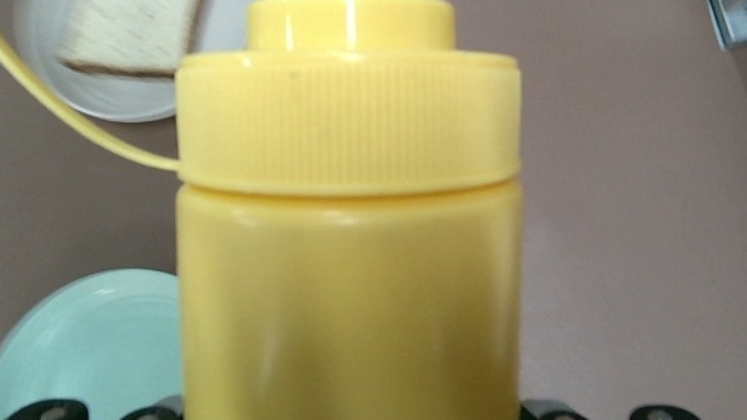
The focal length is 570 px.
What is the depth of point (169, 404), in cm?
11.0
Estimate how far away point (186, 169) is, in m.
0.09
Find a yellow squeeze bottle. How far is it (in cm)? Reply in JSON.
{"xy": [350, 193], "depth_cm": 7.6}
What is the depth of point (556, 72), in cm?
42.8
